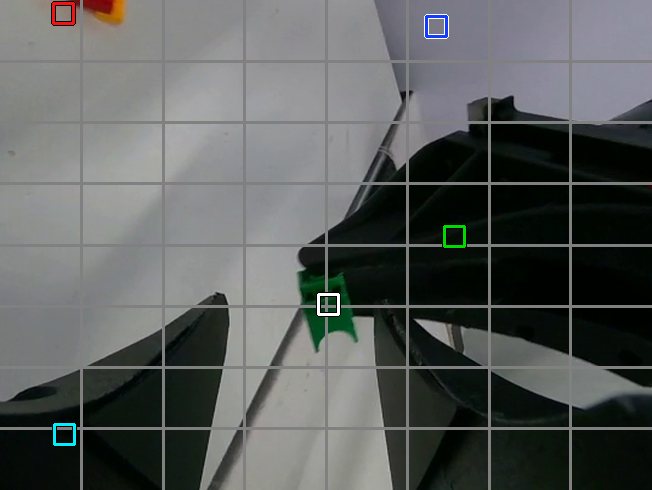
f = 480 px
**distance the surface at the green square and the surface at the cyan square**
roughly 0.130 metres

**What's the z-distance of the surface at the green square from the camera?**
roughly 0.159 metres

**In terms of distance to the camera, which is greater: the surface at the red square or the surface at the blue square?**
the surface at the blue square

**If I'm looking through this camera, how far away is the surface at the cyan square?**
roughly 0.055 metres

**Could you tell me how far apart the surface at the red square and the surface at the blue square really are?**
roughly 0.612 metres

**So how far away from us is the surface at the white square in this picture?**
roughly 0.163 metres

